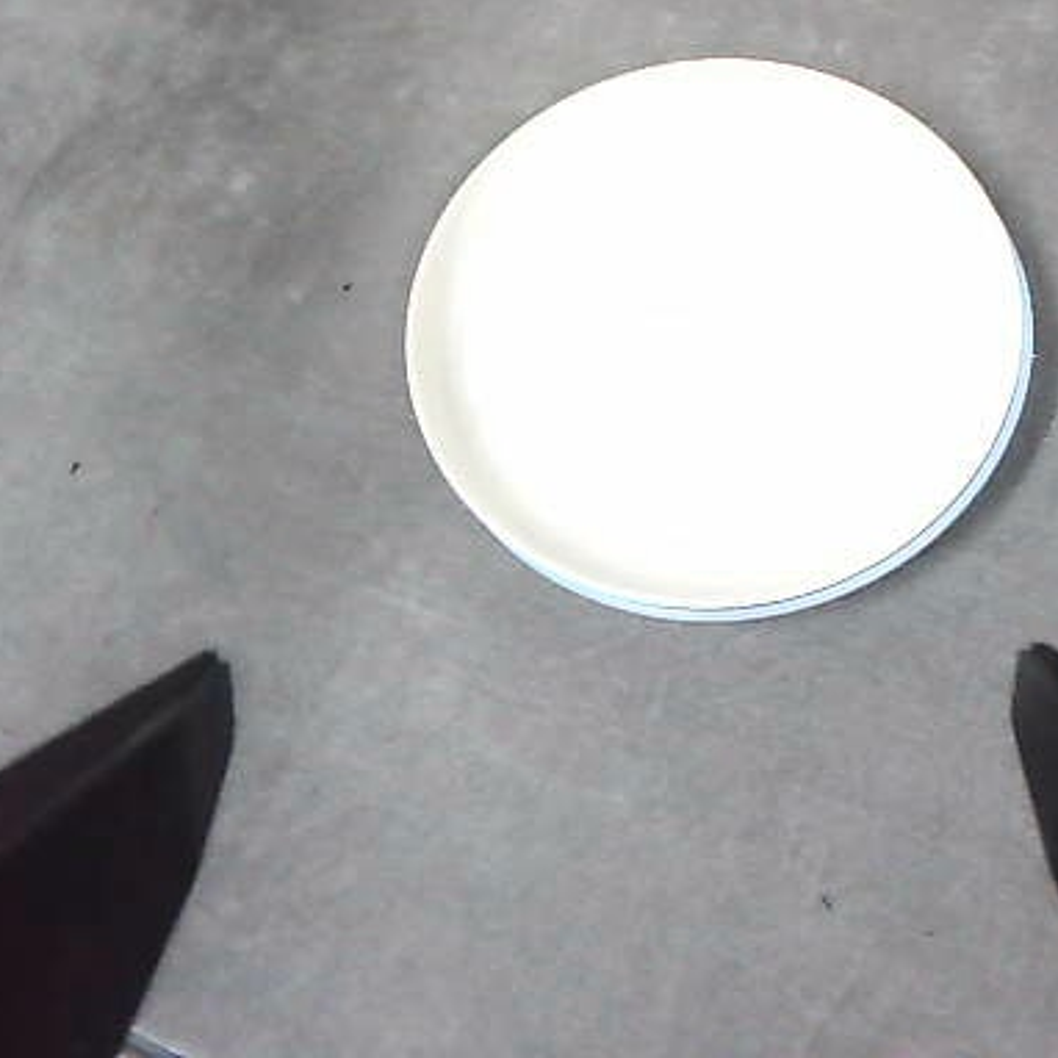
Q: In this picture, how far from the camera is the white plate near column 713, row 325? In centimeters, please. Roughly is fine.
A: Roughly 44 centimeters from the viewpoint.
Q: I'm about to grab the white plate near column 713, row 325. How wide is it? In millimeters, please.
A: 203 millimeters wide.
